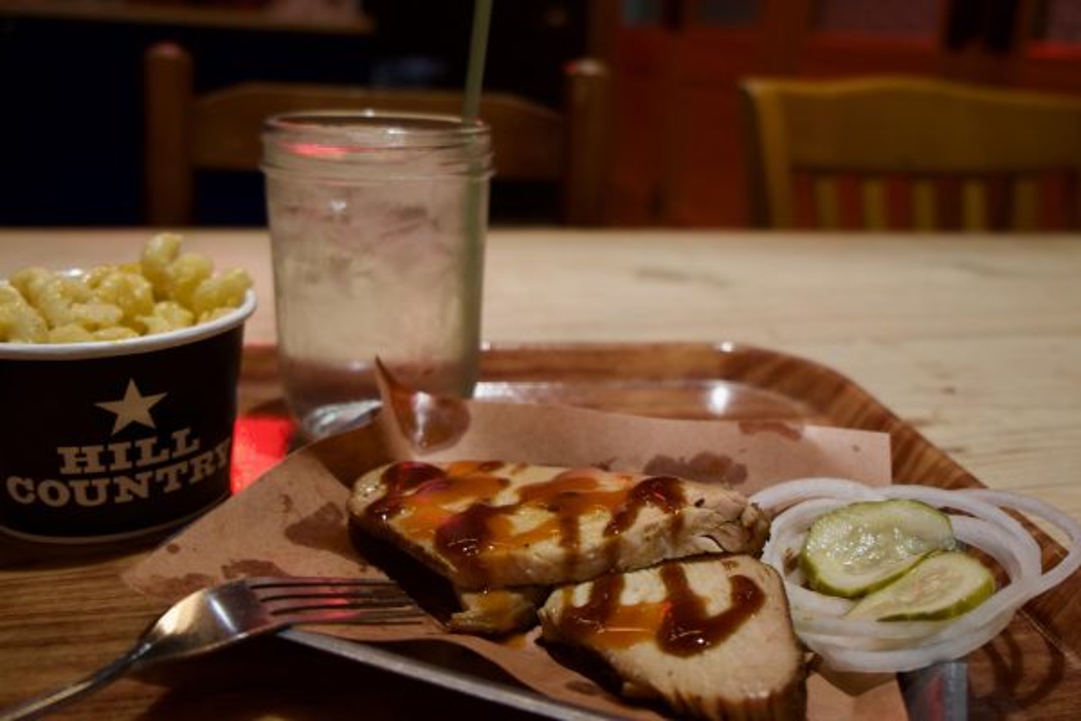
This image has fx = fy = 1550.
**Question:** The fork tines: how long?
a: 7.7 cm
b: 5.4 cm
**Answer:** b

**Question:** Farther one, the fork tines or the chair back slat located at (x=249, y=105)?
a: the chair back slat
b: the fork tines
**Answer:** a

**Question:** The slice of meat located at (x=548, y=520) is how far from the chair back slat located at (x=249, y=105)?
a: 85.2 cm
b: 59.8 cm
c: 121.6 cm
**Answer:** b

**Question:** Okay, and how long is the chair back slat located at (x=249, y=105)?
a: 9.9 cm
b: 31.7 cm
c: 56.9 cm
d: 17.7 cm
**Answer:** b

